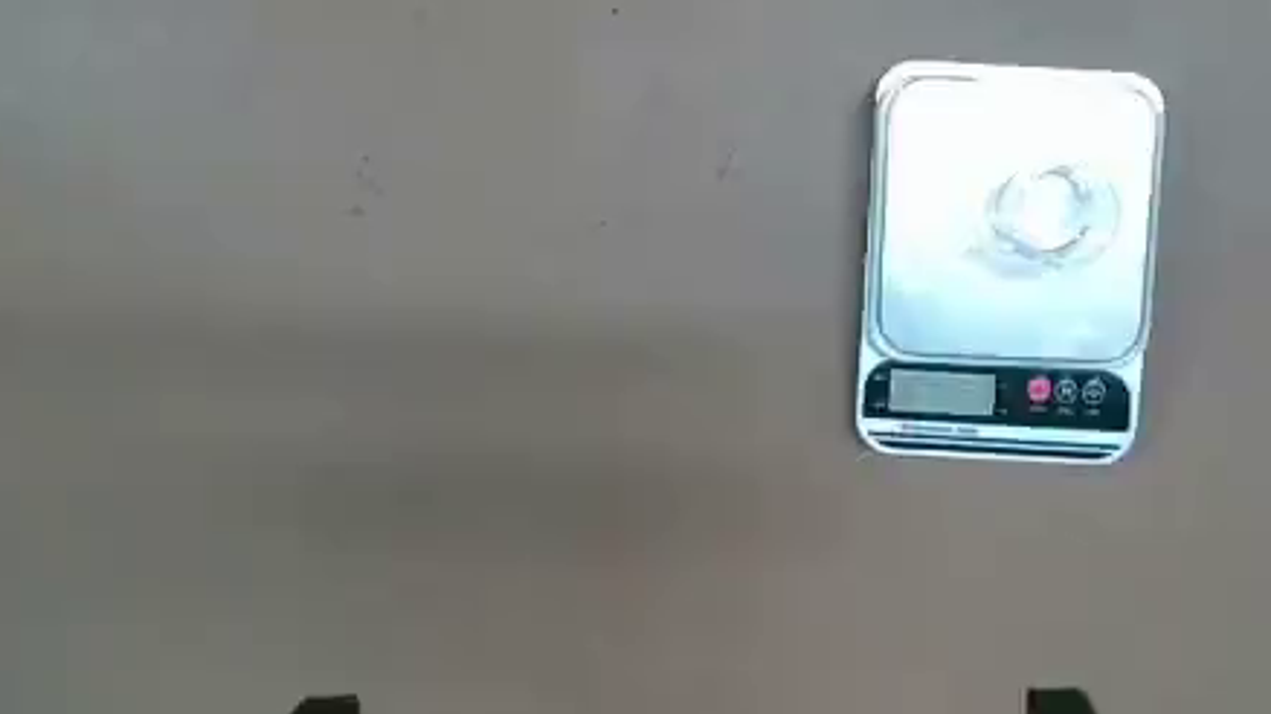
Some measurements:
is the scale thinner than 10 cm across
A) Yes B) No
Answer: B
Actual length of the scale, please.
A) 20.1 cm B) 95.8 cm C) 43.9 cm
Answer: A
